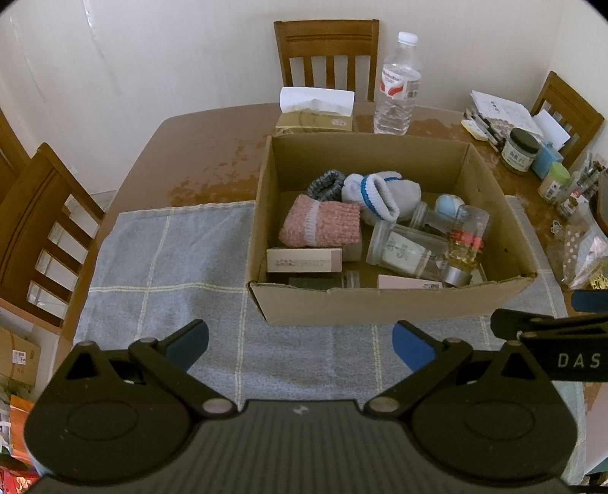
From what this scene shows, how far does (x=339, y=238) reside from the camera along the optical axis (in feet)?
0.966

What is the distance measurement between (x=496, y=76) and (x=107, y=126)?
76.85 inches

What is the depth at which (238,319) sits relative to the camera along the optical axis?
0.328m

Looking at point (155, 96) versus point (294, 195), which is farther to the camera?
point (155, 96)

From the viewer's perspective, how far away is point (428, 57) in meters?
0.884

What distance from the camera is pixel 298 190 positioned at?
429mm

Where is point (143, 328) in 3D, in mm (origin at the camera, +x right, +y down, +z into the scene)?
(-207, 97, 322)

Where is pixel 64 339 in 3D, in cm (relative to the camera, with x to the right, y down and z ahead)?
(-36.8, 13.0, 30.9)

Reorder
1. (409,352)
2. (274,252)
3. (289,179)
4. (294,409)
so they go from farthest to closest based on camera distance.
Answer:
(289,179), (274,252), (409,352), (294,409)

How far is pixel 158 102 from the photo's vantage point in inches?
41.68

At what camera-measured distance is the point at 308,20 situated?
2.523 ft

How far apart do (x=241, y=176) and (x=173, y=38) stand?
0.909m

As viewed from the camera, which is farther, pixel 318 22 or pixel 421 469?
pixel 318 22

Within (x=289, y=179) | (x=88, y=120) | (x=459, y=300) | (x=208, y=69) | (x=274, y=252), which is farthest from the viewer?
(x=88, y=120)

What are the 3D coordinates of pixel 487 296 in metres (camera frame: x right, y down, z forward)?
(0.189, 0.042, 0.241)

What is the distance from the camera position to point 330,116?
460 millimetres

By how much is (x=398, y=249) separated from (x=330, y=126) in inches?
9.66

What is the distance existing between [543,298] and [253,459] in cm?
45.9

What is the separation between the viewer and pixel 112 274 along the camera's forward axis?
368 mm

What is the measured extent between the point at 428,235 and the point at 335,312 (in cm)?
16.0

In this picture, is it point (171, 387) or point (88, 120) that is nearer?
point (171, 387)

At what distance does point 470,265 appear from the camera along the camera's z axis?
279mm

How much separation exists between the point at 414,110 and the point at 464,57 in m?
0.706
